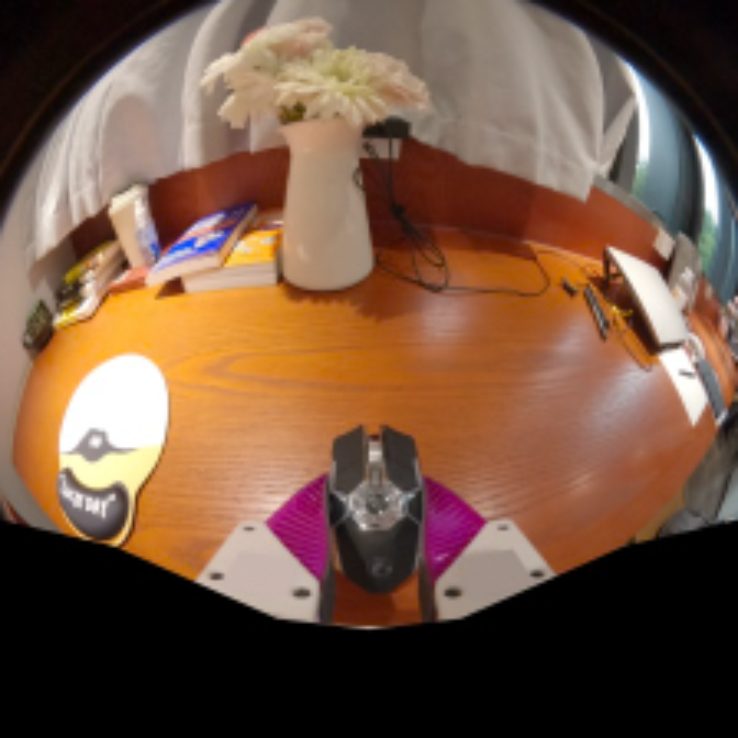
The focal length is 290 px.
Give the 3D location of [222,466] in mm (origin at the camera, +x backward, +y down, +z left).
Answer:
(-212, 83, 125)

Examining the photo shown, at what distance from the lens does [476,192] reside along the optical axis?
1.530ft

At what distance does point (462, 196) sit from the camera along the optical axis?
0.474 m

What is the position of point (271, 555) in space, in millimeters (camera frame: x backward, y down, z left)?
(-78, 63, 33)

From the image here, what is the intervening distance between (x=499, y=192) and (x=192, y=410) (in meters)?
0.630

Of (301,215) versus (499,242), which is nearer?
(301,215)

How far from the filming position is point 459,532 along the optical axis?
0.092 meters

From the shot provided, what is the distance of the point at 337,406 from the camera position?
0.257m

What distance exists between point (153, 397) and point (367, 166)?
479 millimetres

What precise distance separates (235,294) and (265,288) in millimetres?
43

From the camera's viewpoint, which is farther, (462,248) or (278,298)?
(462,248)

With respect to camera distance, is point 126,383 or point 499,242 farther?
point 499,242

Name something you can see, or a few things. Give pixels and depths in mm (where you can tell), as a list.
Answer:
- black mouse (373, 495)
- wooden table (495, 380): 283 mm
- black cable (439, 284)

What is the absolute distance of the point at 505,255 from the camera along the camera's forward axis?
1.557ft

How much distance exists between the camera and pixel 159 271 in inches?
12.76

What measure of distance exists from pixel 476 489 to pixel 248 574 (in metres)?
0.194

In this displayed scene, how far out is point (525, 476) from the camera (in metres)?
0.215

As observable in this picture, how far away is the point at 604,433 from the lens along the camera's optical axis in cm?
23.9
